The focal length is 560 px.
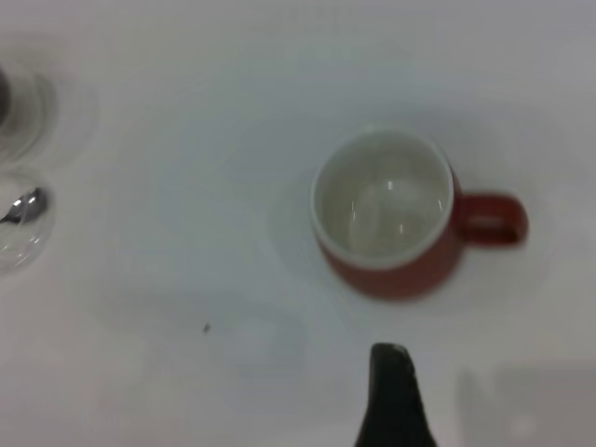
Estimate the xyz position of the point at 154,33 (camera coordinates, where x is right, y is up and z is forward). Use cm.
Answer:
(-11.7, 16.5, 48.1)

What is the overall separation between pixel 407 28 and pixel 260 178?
0.154 metres

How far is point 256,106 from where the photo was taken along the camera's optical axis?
1.426ft

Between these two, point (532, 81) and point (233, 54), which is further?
point (233, 54)

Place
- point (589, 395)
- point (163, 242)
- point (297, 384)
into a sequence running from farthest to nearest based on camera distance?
point (163, 242), point (297, 384), point (589, 395)

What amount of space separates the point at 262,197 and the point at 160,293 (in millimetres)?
101

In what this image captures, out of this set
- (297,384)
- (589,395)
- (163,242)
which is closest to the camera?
(589,395)

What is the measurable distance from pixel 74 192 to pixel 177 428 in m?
0.204

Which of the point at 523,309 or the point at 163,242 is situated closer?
the point at 523,309

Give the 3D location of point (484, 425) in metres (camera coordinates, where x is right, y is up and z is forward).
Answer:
(0.110, -0.114, 0.329)

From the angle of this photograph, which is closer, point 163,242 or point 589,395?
point 589,395

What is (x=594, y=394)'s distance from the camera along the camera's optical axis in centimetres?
31.9

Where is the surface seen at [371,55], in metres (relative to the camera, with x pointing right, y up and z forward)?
(0.058, 0.128, 0.421)

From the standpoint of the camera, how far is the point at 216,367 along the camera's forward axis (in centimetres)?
38.4

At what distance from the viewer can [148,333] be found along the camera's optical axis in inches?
15.95

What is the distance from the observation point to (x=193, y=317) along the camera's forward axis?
0.400m

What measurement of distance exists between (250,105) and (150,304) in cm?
16.8

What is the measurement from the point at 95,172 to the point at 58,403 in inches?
6.95

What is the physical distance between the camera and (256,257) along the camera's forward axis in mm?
399

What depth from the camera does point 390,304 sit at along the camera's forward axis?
1.194ft

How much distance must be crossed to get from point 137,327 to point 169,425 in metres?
0.072

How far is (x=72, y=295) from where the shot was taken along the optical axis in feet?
1.403

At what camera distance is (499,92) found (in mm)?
386
